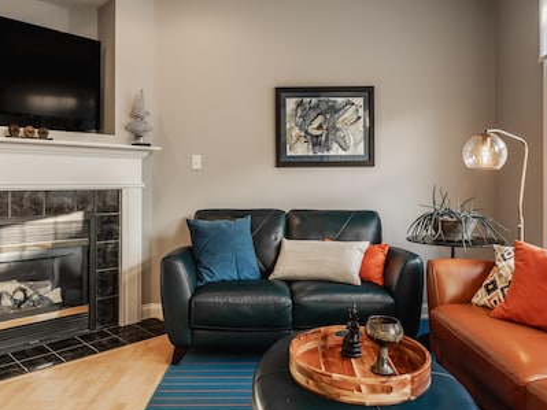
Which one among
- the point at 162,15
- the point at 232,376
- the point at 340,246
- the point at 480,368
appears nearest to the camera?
the point at 480,368

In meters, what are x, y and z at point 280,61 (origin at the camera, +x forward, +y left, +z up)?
(3.28, -0.05, 1.16)

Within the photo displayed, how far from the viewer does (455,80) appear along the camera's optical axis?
3.28 meters

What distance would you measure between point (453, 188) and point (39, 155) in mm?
3050

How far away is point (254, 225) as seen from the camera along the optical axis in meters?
3.00

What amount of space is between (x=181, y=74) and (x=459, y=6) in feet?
7.52

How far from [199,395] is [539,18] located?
3114mm

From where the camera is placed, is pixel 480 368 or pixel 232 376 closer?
pixel 480 368

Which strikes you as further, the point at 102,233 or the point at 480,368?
the point at 102,233

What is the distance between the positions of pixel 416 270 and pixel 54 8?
10.7 feet

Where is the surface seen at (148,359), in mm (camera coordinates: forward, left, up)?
(2488, 759, -941)

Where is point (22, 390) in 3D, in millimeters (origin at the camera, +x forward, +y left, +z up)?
(2116, 1296, -955)

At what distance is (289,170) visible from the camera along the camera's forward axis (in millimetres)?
3305

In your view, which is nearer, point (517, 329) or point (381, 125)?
point (517, 329)

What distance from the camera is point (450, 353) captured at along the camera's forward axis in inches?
75.0

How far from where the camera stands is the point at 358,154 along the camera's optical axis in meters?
3.27

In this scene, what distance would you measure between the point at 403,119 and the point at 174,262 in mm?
2117

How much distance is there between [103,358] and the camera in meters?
2.52

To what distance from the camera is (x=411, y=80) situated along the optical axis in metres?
3.28

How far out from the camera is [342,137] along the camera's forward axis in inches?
129

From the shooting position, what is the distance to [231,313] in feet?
7.73

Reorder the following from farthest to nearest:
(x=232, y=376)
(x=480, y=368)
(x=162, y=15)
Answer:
(x=162, y=15) → (x=232, y=376) → (x=480, y=368)

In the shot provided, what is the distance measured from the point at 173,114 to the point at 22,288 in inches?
65.0
